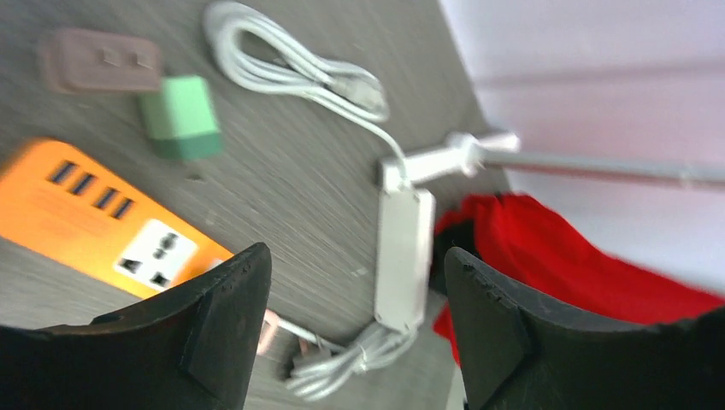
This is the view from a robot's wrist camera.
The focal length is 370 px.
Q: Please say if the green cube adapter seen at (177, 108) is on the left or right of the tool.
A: left
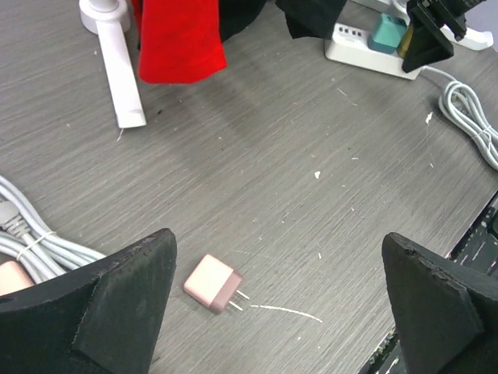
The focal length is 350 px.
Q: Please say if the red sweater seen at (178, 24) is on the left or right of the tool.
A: left
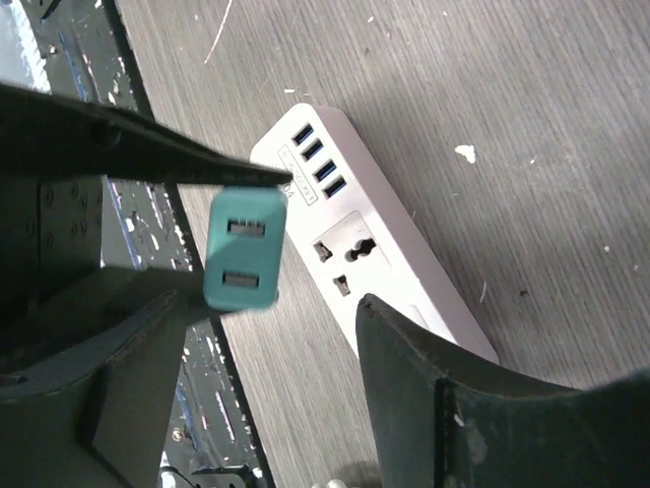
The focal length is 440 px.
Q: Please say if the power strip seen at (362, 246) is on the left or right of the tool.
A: right
